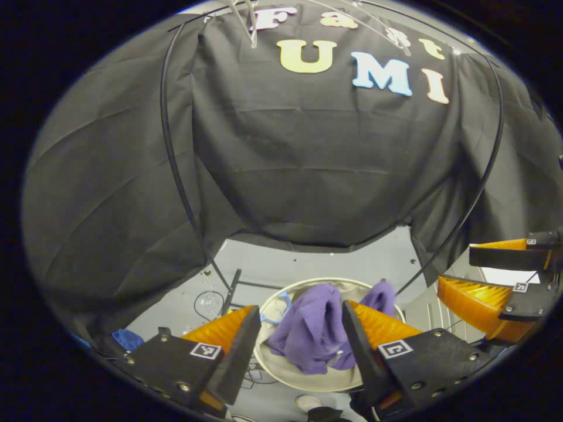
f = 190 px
Q1. Depth reading at point (326, 88)? A rough figure will do.
A1. 658mm.

Q2. Which object lies further away from the lens, the grey floor @ (295, 264) or point (373, 206)?
A2. The grey floor @ (295, 264).

Q3. Give me the range from the camera to point (259, 200). A rough figure will do.
A3. 1078mm.

Q4. Point (153, 255) and point (397, 207): which is further from the camera?
A4. Point (397, 207).

